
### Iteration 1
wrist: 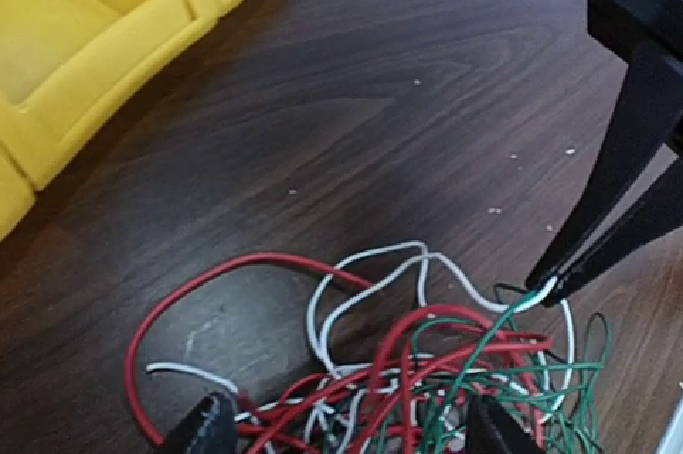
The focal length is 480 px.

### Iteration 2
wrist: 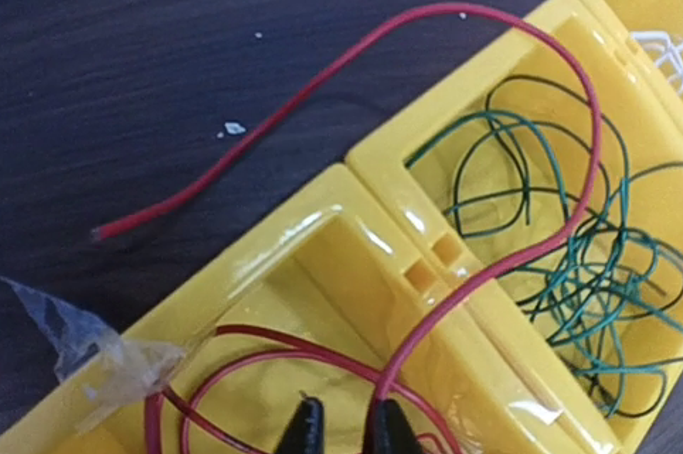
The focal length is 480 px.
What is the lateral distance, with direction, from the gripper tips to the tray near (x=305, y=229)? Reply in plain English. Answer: Compared with the fingertips, the tray near (x=305, y=229) sits off to the side by 1.1 cm left.
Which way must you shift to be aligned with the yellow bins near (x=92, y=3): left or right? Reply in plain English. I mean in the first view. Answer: To reach the yellow bins near (x=92, y=3), the hand has to go left.
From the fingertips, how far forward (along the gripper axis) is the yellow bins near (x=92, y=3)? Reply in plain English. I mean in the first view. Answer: Counting only the direction the gripper points, the yellow bins near (x=92, y=3) are ahead of the jaw tips by 17.9 cm.
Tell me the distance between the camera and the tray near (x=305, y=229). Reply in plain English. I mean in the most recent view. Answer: By my estimate, the tray near (x=305, y=229) is 11.2 cm from the camera.
